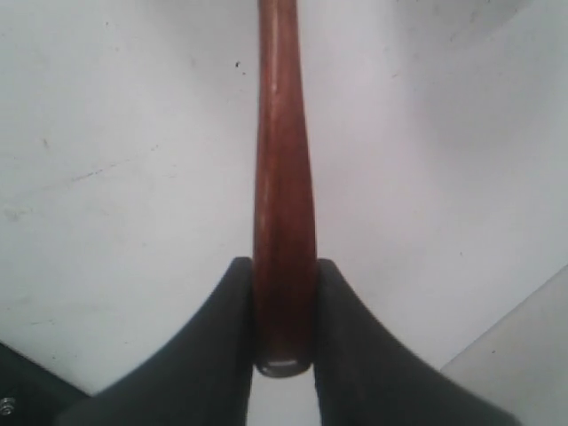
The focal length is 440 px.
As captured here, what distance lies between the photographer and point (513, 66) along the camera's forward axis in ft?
1.011

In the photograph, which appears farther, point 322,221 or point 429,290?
point 429,290

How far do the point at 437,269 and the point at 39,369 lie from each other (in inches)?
11.59

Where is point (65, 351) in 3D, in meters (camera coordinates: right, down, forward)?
(-0.126, 0.091, 0.256)

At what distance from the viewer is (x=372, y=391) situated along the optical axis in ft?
0.214

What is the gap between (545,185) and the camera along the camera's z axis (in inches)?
15.04

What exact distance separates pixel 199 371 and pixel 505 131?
1.078ft

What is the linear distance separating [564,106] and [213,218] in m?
0.290

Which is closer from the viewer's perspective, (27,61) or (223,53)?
(27,61)

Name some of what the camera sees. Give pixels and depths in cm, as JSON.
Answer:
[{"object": "spoon handle", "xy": [284, 177], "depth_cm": 10.6}]

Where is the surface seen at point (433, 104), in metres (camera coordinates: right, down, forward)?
(0.101, -0.060, 0.293)

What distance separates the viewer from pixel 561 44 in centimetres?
31.9

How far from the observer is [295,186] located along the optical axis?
0.350 feet

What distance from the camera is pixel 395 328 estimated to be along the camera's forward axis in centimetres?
37.8

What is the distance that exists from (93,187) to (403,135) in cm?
19.3

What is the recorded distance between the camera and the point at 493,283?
1.351ft

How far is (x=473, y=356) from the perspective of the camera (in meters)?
0.457

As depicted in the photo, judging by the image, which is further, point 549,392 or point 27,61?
point 549,392
